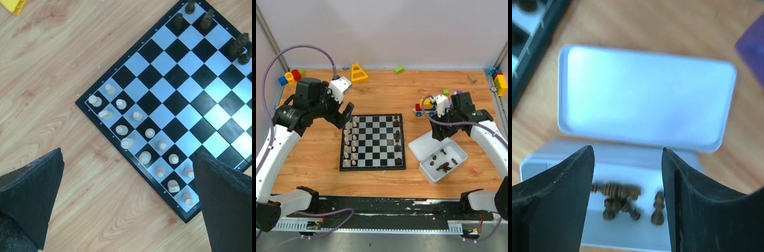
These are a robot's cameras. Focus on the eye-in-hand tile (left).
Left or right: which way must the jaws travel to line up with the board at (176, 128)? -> Right
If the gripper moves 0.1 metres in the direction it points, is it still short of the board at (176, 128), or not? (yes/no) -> Yes
